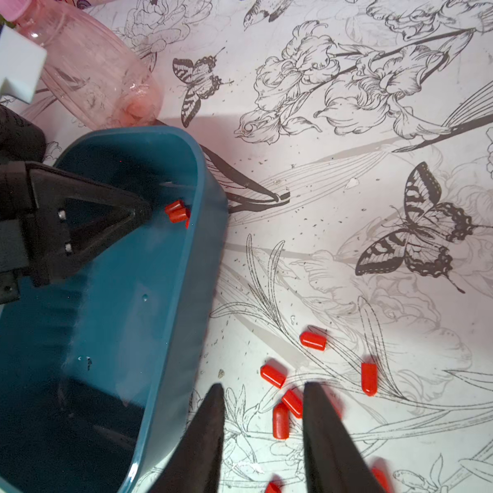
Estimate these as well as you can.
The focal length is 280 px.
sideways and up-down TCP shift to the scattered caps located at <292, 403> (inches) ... right: 0.7; down: 3.4
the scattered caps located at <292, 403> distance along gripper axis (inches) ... 2.3
